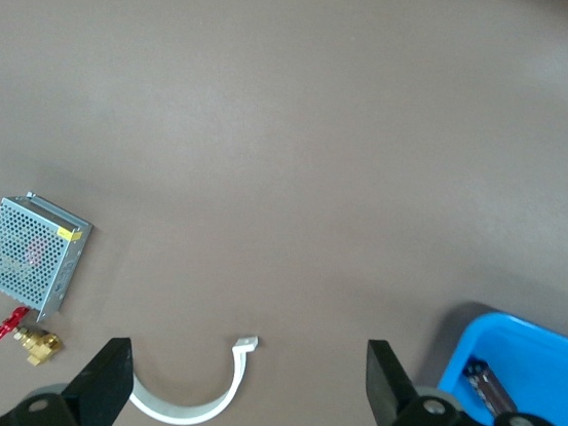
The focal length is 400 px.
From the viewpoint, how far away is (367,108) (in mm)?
449

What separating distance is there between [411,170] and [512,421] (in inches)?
14.77

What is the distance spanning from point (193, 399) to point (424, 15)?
1.748 feet

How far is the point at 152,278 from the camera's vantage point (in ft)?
1.626

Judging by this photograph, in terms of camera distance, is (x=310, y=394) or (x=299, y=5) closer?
(x=299, y=5)

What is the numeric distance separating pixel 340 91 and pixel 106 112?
0.932 ft

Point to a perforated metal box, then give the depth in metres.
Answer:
[30,256], 0.470 metres

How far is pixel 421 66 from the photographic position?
1.440 feet

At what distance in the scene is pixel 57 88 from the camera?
0.485 m

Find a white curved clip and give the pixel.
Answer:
[185, 414]

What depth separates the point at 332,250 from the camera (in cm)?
46.8

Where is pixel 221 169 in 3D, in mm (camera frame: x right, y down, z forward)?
(-75, -51, 473)

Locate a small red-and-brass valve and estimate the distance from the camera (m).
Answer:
(25, 335), 0.498 m

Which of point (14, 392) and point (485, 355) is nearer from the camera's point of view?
point (485, 355)

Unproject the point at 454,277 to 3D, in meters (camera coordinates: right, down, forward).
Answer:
(0.193, 0.073, 0.455)

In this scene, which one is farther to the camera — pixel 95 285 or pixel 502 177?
pixel 95 285

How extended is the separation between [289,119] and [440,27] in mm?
191

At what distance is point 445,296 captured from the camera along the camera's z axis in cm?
45.8

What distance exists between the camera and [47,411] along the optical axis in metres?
0.100

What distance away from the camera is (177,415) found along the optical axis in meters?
0.491
